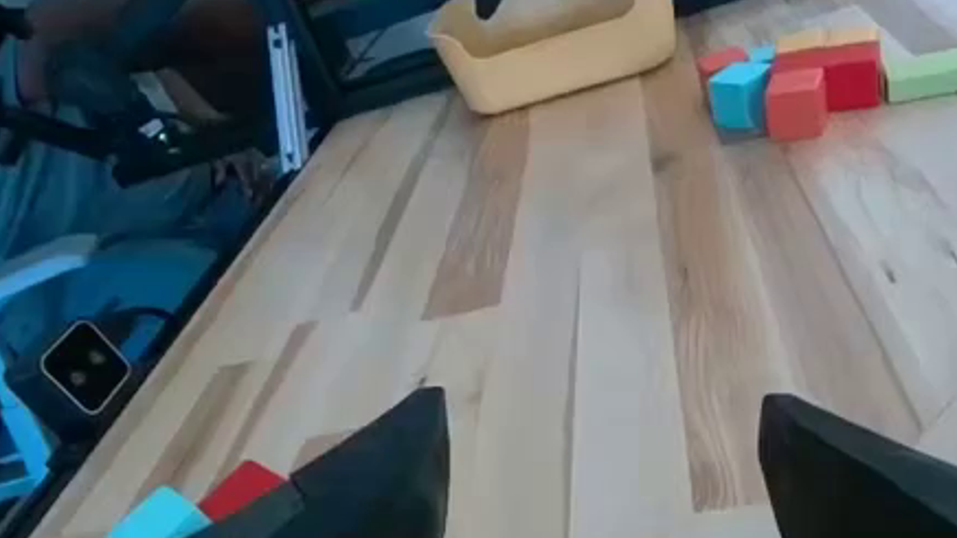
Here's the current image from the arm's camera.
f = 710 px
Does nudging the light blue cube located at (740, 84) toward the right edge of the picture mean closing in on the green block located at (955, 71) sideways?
yes

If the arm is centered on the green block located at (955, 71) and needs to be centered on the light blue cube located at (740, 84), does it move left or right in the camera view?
left

